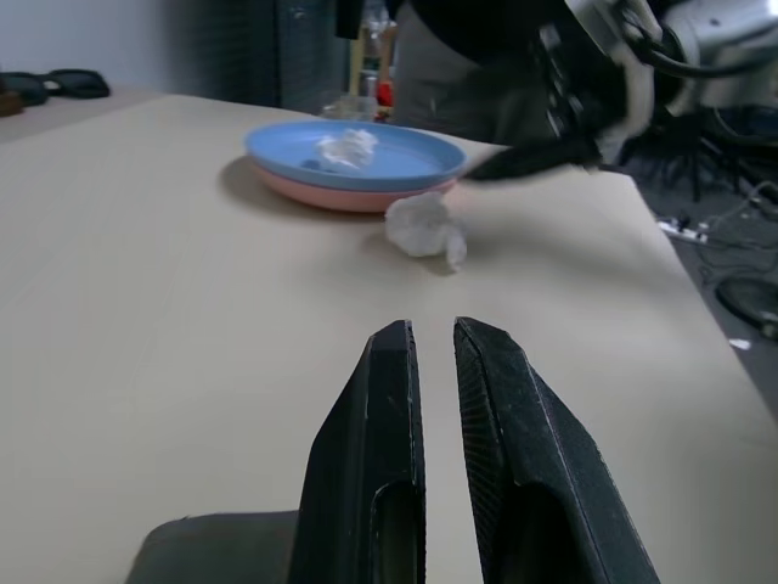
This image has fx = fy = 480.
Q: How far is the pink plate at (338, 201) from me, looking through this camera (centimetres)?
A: around 36.8 centimetres
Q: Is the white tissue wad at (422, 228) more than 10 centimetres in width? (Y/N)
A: N
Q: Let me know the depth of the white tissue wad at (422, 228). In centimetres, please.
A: around 32.3 centimetres
